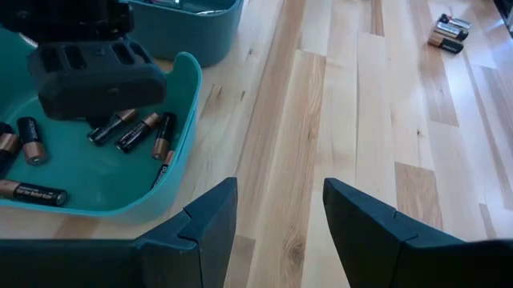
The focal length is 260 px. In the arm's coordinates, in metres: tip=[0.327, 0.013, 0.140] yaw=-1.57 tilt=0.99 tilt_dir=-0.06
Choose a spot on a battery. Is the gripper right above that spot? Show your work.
Battery: at (34, 151)
Spot straight below the gripper: (255, 264)
Error right in the picture ~ -0.196 m
Error up in the picture ~ 0.079 m
Picture right, in the arm's axes = (cos(yaw), sin(yaw)) = (cos(-1.57), sin(-1.57)) = (0.001, -1.000)
Picture up, in the arm's axes = (-sin(yaw), cos(yaw)) = (1.000, 0.001)
Move = error right * picture right + error up * picture up = -0.196 * (0.001, -1.000) + 0.079 * (1.000, 0.001) = (0.079, 0.196) m
Goal = tip + move = (0.327, 0.013) + (0.079, 0.196) = (0.406, 0.209) m
Length of the move = sqrt(0.079**2 + 0.196**2) = 0.211 m
Lined up (within 0.02 m)? 0.211 >= 0.02, so no
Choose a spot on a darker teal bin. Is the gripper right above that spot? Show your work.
Darker teal bin: at (173, 30)
Spot straight below the gripper: (255, 264)
Error right in the picture ~ -0.095 m
Error up in the picture ~ 0.208 m
Picture right, in the arm's axes = (cos(yaw), sin(yaw)) = (cos(-1.57), sin(-1.57)) = (0.001, -1.000)
Picture up, in the arm's axes = (-sin(yaw), cos(yaw)) = (1.000, 0.001)
Move = error right * picture right + error up * picture up = -0.095 * (0.001, -1.000) + 0.208 * (1.000, 0.001) = (0.208, 0.095) m
Goal = tip + move = (0.327, 0.013) + (0.208, 0.095) = (0.535, 0.108) m
Length of the move = sqrt(0.208**2 + 0.095**2) = 0.229 m
Lined up (within 0.02 m)? 0.229 >= 0.02, so no
